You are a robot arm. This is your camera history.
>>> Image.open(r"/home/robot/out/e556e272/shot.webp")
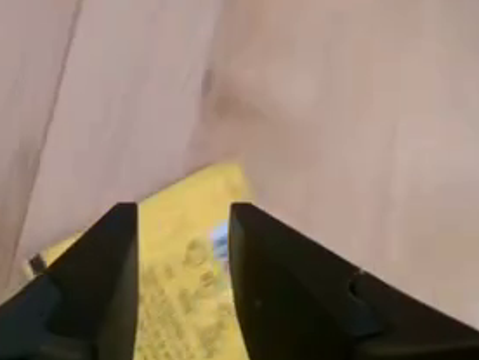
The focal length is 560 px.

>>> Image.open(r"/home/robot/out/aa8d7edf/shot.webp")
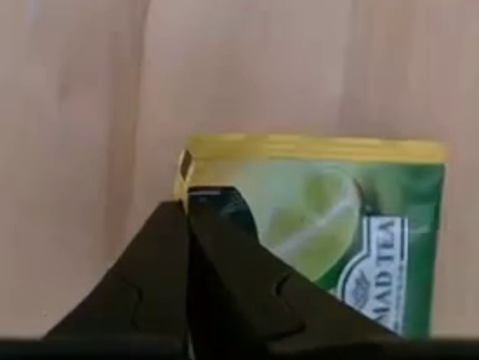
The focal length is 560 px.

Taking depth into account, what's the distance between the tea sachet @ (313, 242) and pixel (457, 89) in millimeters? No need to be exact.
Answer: 52
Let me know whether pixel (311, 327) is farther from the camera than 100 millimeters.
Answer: Nope.
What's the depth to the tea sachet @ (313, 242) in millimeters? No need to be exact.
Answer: 127
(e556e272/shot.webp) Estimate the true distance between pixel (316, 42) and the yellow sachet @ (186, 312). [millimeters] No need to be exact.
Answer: 113
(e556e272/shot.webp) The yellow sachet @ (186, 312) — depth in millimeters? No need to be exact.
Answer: 171
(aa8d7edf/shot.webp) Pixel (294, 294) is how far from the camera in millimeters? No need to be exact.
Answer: 72
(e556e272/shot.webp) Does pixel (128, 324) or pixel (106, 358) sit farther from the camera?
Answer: pixel (128, 324)
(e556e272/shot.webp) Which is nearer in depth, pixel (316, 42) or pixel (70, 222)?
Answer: pixel (70, 222)
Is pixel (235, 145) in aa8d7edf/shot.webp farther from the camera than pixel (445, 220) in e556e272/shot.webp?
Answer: Nope.
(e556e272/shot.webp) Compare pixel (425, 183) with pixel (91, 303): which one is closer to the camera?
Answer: pixel (91, 303)
